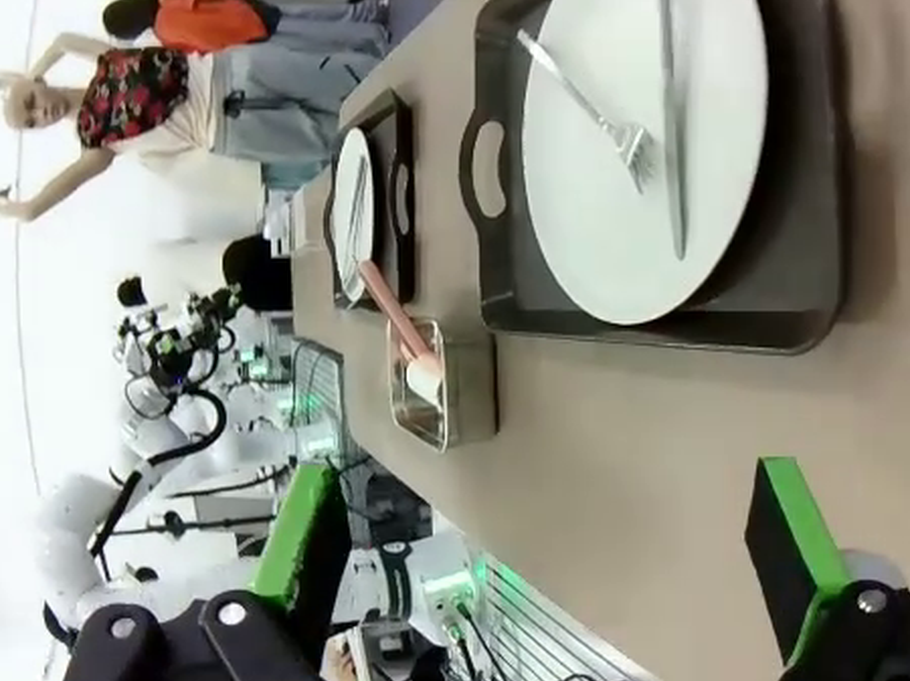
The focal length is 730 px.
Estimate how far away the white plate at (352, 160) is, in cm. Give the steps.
Real span ≈ 27.0 cm
Opposite edges: (352, 130), (352, 302)
Span in the image = 302 - 130 = 172 px
Depth = focal length · real span / span in the image = 730 · 27.0 / 172 = 114.6 cm
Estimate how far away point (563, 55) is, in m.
0.518
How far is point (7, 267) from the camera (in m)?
3.377
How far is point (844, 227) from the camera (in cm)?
33.1
